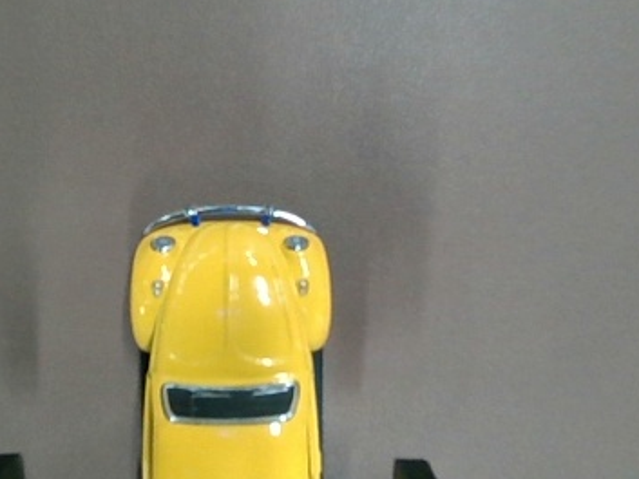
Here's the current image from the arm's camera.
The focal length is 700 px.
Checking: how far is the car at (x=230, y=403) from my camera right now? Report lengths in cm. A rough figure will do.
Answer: 15 cm
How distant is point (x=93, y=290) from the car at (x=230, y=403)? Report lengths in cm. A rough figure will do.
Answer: 5 cm
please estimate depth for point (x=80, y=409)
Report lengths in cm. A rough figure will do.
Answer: 18 cm
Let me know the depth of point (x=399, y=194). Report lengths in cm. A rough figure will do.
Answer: 18 cm
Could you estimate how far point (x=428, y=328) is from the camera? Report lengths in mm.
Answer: 188 mm
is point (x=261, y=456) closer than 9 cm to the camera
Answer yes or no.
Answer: no
